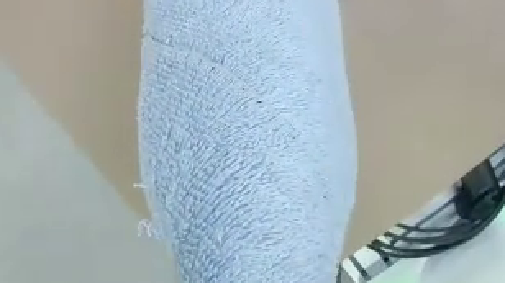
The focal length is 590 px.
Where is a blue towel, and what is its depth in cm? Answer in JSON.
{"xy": [245, 108], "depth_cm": 12.6}
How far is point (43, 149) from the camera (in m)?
1.438
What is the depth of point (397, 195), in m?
0.462
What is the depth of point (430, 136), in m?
0.445
